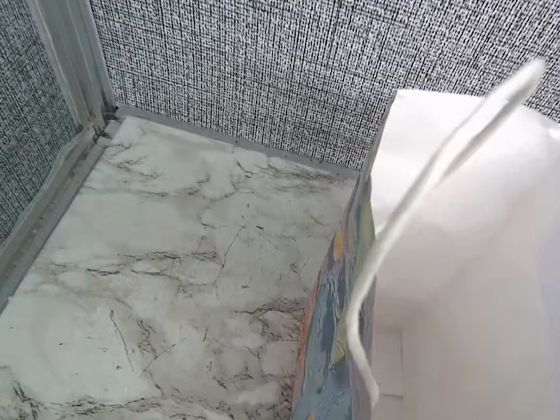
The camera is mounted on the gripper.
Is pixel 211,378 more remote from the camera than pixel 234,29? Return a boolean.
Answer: false
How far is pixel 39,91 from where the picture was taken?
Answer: 497 mm
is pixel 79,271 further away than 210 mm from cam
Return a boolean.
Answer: true
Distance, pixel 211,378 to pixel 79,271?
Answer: 168 mm
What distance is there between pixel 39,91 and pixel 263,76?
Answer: 255 mm
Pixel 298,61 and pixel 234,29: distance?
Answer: 78 mm
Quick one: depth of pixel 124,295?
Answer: 403 mm
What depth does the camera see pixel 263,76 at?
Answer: 503 mm
